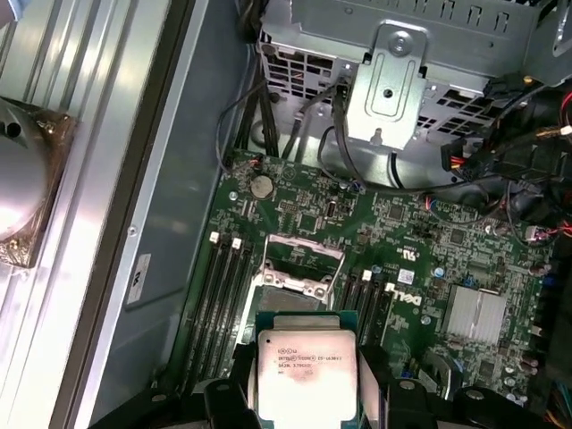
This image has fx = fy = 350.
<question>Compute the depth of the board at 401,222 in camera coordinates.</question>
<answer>From the look of it, the board at 401,222 is 12.5 inches from the camera.</answer>
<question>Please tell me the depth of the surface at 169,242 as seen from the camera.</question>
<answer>From where the picture was taken, the surface at 169,242 is about 9.7 inches away.</answer>
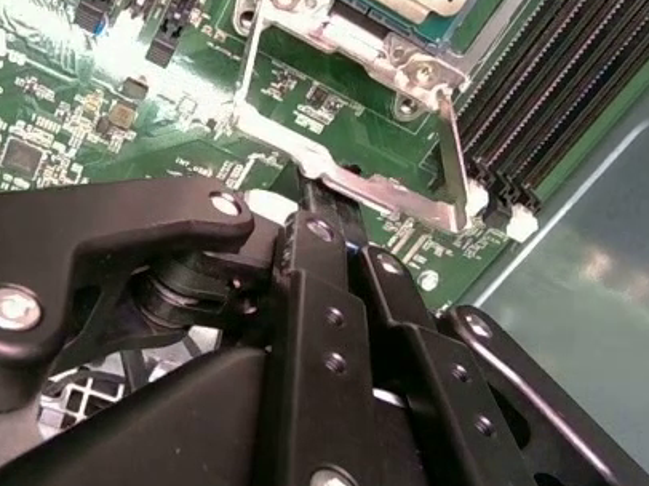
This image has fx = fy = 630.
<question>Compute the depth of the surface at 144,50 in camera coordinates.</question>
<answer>From the look of it, the surface at 144,50 is 7.1 inches from the camera.</answer>
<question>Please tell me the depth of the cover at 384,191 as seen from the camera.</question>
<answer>From where the picture was taken, the cover at 384,191 is about 6.4 inches away.</answer>
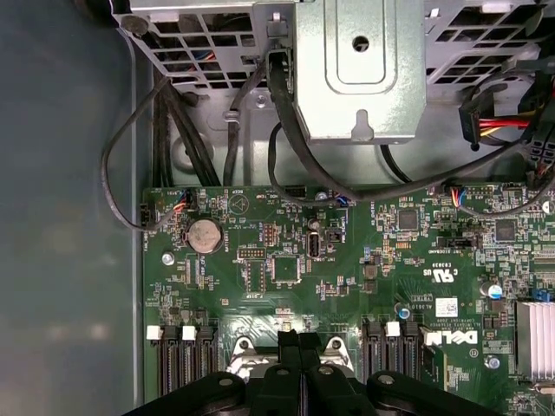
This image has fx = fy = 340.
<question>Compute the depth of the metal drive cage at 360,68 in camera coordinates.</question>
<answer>From the look of it, the metal drive cage at 360,68 is 5.0 inches from the camera.</answer>
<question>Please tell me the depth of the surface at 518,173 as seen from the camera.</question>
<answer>From where the picture was taken, the surface at 518,173 is about 8.6 inches away.</answer>
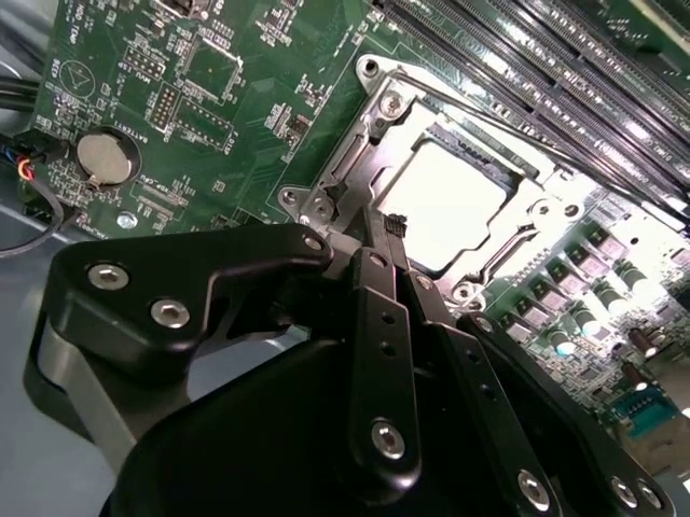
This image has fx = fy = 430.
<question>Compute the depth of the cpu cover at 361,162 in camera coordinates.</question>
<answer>From the look of it, the cpu cover at 361,162 is 6.0 inches from the camera.</answer>
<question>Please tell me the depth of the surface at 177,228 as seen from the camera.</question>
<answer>From where the picture was taken, the surface at 177,228 is about 7.0 inches away.</answer>
